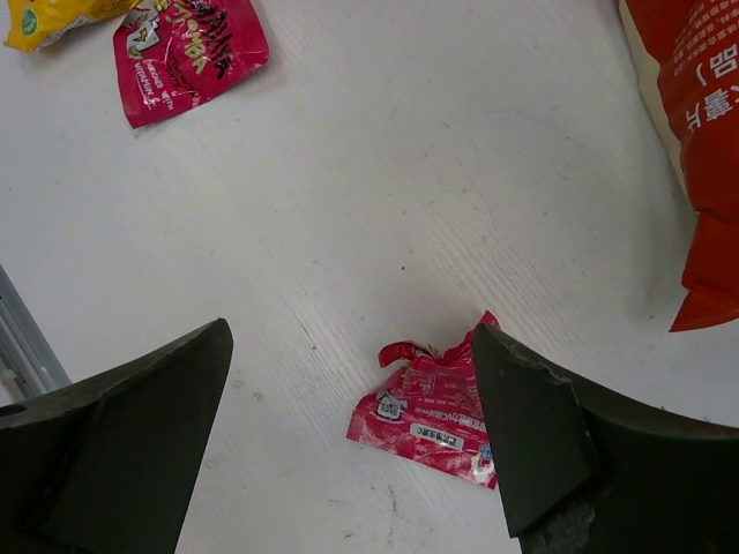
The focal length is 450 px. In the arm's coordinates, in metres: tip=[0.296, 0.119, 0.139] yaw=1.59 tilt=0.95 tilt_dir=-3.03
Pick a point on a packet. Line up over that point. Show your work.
Packet: pixel (183, 51)
Going straight down, the gripper lands at: (386, 323)
Gap right in the image ≈ -0.129 m
Gap up in the image ≈ 0.170 m
Image right, in the arm's axes = (cos(yaw), sin(yaw)) = (cos(1.59), sin(1.59)) = (-0.019, 1.000)
Image up, in the arm's axes = (-sin(yaw), cos(yaw)) = (-1.000, -0.019)
Move = gap right · image right + gap up · image up = -0.129 · (-0.019, 1.000) + 0.170 · (-1.000, -0.019) = (-0.168, -0.132) m
Target = tip + move = (0.296, 0.119) + (-0.168, -0.132) = (0.128, -0.013) m
Distance to move = √((-0.168)² + (-0.132)²) = 0.214 m
Lined up before moving (within 0.02 m)? 0.214 ≥ 0.02, so no
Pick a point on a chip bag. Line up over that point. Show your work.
Chip bag: pixel (39, 22)
Going straight down, the gripper lands at: (386, 323)
Gap right in the image ≈ -0.218 m
Gap up in the image ≈ 0.187 m
Image right, in the arm's axes = (cos(yaw), sin(yaw)) = (cos(1.59), sin(1.59)) = (-0.019, 1.000)
Image up, in the arm's axes = (-sin(yaw), cos(yaw)) = (-1.000, -0.019)
Move = gap right · image right + gap up · image up = -0.218 · (-0.019, 1.000) + 0.187 · (-1.000, -0.019) = (-0.183, -0.222) m
Target = tip + move = (0.296, 0.119) + (-0.183, -0.222) = (0.113, -0.103) m
Distance to move = √((-0.183)² + (-0.222)²) = 0.288 m
Lined up before moving (within 0.02 m)? 0.288 ≥ 0.02, so no
